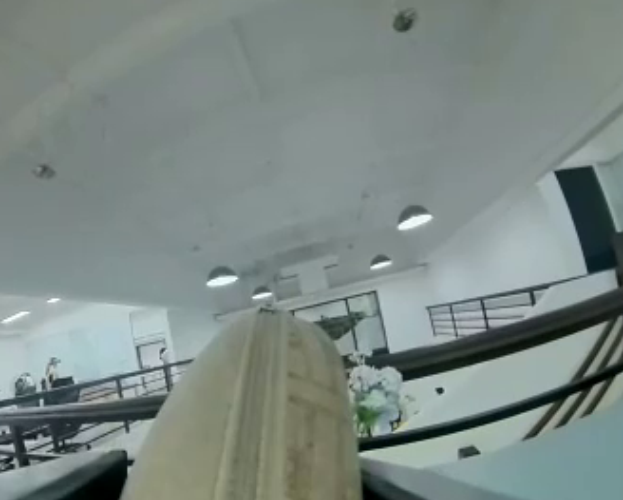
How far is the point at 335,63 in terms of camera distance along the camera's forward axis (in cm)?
282.5

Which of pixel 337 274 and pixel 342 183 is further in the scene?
pixel 337 274

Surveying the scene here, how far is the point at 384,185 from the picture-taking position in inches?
203.11

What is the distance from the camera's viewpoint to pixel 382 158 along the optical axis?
445.0 cm

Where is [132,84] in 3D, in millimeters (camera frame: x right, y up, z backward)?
(-1464, 1573, -2164)

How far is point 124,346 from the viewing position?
4819 millimetres

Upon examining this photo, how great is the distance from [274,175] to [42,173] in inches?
116.51

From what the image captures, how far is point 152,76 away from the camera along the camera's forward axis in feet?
7.256

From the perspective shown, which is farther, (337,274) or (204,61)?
(337,274)

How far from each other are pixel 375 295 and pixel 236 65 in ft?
17.055

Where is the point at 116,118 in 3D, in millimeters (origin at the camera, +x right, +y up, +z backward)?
(-1782, 1397, -2372)

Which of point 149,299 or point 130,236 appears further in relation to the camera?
point 149,299

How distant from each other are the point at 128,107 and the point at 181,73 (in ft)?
1.989

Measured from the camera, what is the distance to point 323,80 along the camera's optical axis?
299.1 cm

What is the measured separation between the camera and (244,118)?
3.121 metres

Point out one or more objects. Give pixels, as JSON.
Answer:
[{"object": "beige pouch", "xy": [236, 474]}]

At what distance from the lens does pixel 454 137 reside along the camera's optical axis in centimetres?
410.3

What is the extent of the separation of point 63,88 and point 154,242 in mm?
2944
